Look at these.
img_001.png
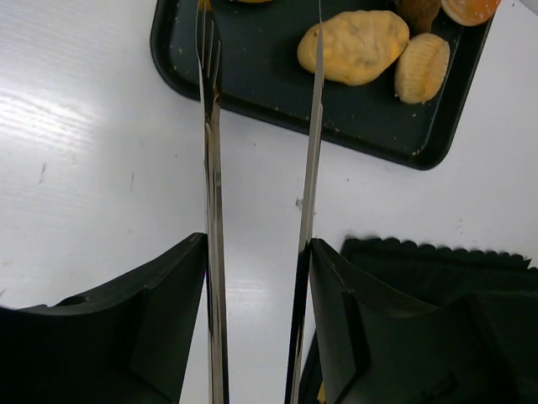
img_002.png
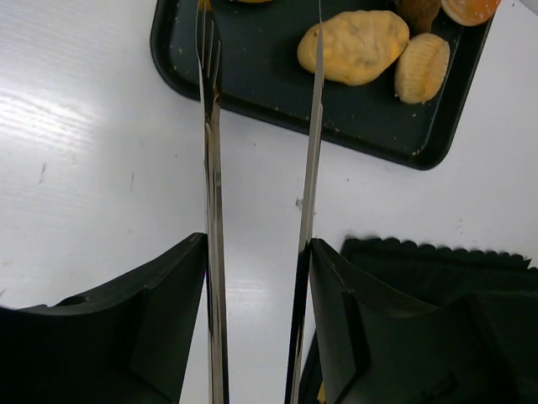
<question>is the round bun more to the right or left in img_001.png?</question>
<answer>Right</answer>
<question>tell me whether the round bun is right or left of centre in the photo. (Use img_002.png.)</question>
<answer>Right</answer>
